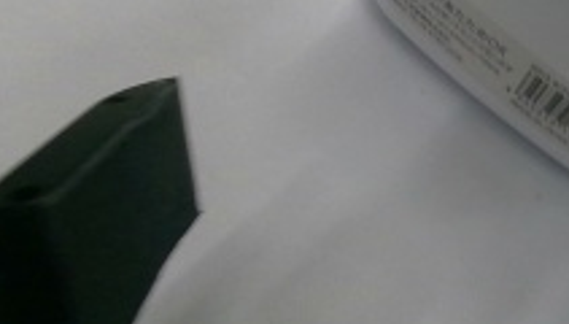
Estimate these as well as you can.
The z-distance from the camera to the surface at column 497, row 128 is 14.4 cm.
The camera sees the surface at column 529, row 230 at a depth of 13.1 cm.
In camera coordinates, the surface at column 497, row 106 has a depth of 13.8 cm.
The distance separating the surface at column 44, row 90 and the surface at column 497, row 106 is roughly 10.7 cm.
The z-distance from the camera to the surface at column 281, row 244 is 12.9 cm.
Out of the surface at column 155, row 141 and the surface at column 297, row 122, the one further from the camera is the surface at column 297, row 122.
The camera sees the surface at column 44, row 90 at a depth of 14.5 cm.
